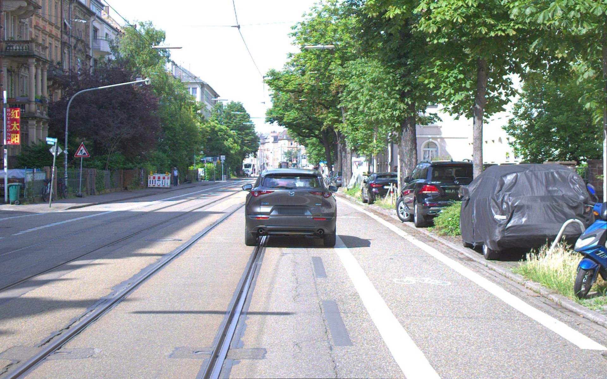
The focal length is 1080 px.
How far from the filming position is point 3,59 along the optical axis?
212 ft

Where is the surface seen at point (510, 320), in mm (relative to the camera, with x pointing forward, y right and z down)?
(11534, 2226, 1426)

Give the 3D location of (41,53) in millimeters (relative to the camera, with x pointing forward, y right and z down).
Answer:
(66177, -15889, -8025)

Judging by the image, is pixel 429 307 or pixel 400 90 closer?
pixel 429 307

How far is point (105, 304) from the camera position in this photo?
12.1m

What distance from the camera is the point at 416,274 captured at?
16.1 m

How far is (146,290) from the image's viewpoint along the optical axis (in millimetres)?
13515

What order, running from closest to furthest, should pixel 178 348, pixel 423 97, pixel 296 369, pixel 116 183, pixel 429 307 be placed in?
pixel 296 369 < pixel 178 348 < pixel 429 307 < pixel 423 97 < pixel 116 183

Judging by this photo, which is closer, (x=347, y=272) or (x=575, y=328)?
(x=575, y=328)

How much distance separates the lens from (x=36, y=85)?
7314 centimetres

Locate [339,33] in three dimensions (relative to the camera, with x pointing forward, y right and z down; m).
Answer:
(75.19, 2.62, -10.54)

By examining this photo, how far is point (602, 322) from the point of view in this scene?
11.8 meters

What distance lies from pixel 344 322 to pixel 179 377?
3240mm

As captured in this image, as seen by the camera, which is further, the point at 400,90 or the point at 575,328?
the point at 400,90

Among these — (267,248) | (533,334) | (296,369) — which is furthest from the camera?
(267,248)

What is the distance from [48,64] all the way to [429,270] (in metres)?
55.1

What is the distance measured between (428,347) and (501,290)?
5096mm

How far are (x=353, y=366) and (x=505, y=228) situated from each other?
10476mm

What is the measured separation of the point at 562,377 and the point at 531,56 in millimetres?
16707

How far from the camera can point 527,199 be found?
1836 cm

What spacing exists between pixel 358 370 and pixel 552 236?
1058 centimetres

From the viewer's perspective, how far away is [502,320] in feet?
37.8

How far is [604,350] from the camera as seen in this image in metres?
9.80
